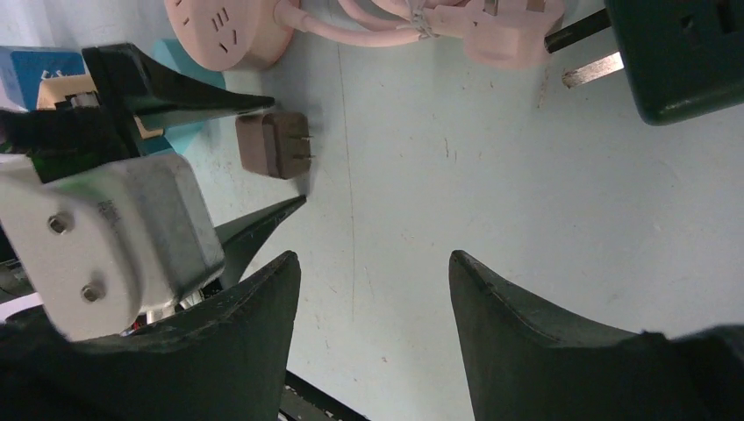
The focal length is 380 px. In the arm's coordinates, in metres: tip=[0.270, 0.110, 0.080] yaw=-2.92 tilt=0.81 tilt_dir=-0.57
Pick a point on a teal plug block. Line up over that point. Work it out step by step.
Teal plug block: pixel (168, 53)
Where the gripper would land: (455, 206)
Offset right in the picture ≈ -0.205 m
Offset up in the picture ≈ 0.086 m
Picture right, in the arm's axes = (cos(yaw), sin(yaw)) = (cos(-2.92), sin(-2.92)) = (-0.976, -0.220)
Picture up, in the arm's axes = (-sin(yaw), cos(yaw)) = (0.220, -0.976)
Move = offset right × picture right + offset up × picture up = -0.205 × (-0.976, -0.220) + 0.086 × (0.220, -0.976) = (0.219, -0.039) m
Target = tip + move = (0.270, 0.110) + (0.219, -0.039) = (0.489, 0.071) m
Length of the move = √(0.219² + (-0.039)²) = 0.222 m
Already lined up (within 0.02 m)? 0.222 ≥ 0.02, so no
